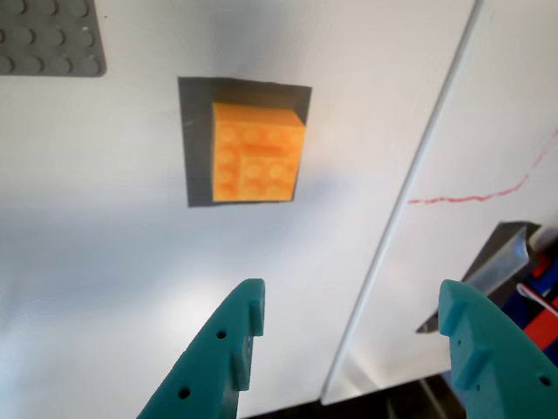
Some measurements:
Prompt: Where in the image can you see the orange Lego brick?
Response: <257, 153>

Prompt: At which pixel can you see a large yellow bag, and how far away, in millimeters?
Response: not visible

